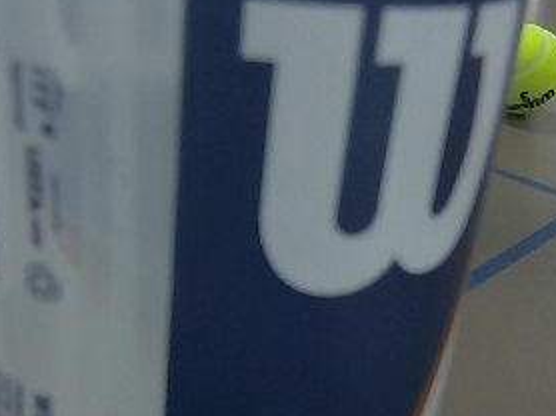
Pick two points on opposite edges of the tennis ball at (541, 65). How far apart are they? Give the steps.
True size ≈ 6.1 cm
Endpoints: (531, 111), (549, 31)
Size in the image = sqrt((549 - 531)^2 + (111 - 31)^2) = 82 px
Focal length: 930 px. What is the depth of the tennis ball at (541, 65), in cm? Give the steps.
Distance = focal length * true size / size in the image = 930 * 6.1 / 82 = 69.2 cm
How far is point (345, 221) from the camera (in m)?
0.098
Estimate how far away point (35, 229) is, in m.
0.099
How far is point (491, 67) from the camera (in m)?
0.103
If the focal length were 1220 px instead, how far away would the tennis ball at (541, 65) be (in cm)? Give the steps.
Distance = focal length * true size / size in the image = 1220 * 6.1 / 82 = 90.8 cm
